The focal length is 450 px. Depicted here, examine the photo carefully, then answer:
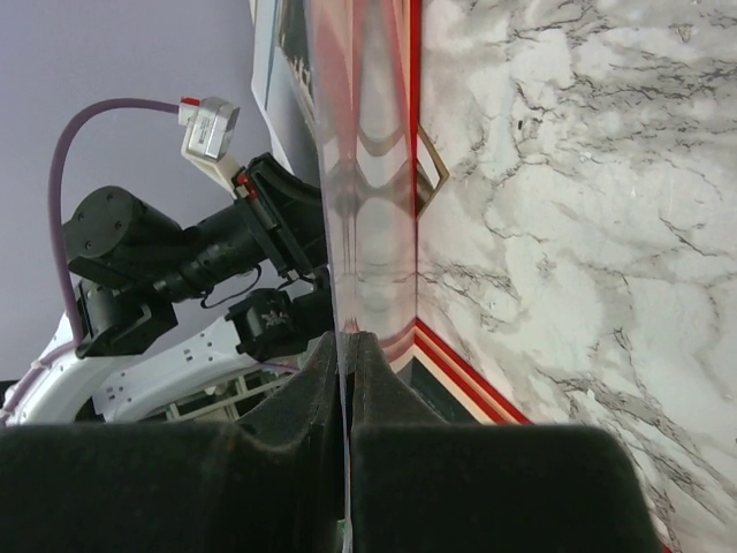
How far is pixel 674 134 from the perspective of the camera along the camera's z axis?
0.196m

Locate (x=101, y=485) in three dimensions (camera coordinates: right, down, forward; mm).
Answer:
(-19, 14, 31)

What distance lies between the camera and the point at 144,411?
0.550m

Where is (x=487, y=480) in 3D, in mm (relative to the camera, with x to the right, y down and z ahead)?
(8, 14, 31)

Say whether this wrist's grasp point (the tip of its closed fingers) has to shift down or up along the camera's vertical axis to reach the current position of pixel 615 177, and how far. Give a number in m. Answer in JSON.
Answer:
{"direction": "up", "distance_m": 0.071}

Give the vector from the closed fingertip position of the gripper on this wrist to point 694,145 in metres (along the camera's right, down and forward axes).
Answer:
(0.144, -0.077, 0.042)

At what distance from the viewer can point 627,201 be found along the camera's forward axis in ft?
0.739

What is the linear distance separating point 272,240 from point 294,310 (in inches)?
9.26

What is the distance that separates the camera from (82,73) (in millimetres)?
613

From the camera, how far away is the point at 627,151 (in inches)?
8.55

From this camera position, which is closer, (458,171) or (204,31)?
(458,171)

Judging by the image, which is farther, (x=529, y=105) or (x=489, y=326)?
(x=489, y=326)

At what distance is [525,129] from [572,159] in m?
0.037

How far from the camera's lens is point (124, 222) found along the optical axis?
321 millimetres

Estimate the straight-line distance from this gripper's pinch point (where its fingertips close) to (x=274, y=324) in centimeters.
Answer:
42.9

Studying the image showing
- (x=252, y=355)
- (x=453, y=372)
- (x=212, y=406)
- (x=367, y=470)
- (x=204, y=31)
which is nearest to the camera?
(x=367, y=470)

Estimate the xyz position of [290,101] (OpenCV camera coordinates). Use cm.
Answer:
(-10.5, -22.9, 58.4)

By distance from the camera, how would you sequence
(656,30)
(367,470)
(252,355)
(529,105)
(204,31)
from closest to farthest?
(367,470) < (656,30) < (529,105) < (252,355) < (204,31)

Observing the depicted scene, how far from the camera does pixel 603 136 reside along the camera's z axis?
0.740 ft

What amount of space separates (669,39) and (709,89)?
27 mm

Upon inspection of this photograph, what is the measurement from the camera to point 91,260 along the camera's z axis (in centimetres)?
32.6

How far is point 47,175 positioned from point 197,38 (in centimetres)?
29.5

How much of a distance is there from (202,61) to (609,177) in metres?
0.648

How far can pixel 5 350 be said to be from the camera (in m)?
0.720

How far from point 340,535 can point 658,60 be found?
222mm

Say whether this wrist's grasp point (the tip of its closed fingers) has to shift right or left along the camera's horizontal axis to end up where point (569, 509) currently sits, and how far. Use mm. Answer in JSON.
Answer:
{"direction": "right", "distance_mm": 19}

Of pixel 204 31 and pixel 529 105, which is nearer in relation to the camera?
pixel 529 105
